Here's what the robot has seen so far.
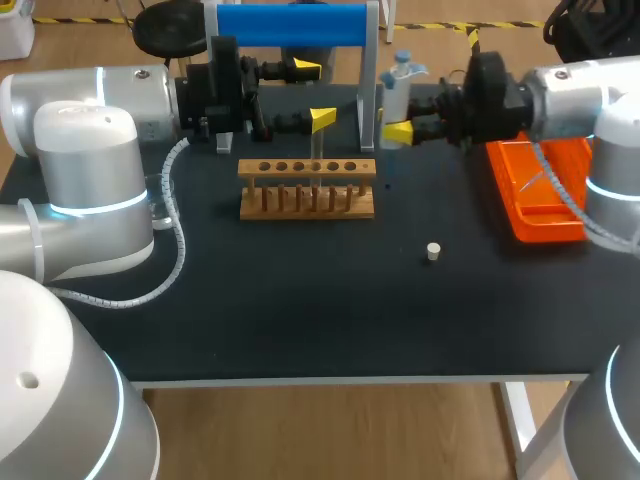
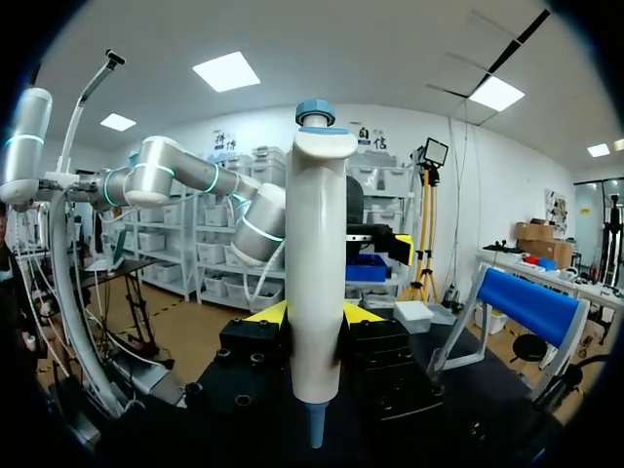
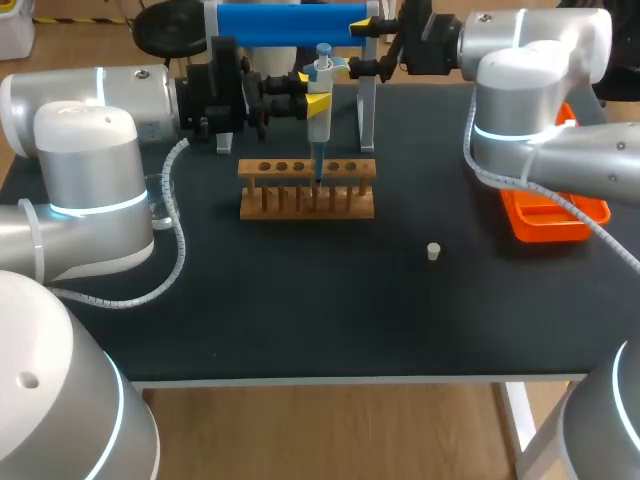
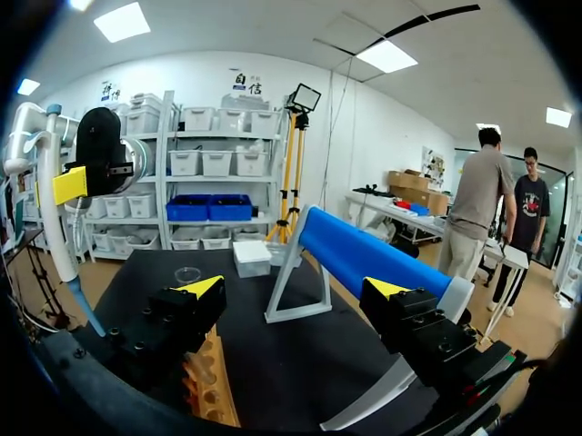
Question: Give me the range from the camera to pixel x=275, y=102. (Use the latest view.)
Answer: around 2.1 meters

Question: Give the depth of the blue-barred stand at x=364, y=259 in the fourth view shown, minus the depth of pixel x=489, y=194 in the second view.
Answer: -2.0 meters

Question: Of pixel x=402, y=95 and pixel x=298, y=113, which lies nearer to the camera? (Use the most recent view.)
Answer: pixel x=298, y=113

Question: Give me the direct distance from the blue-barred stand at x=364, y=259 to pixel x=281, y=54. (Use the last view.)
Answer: around 2.8 meters

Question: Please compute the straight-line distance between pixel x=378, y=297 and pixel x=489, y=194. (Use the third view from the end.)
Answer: around 2.2 meters

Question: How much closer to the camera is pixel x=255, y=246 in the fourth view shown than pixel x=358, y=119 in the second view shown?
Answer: 1.7 meters

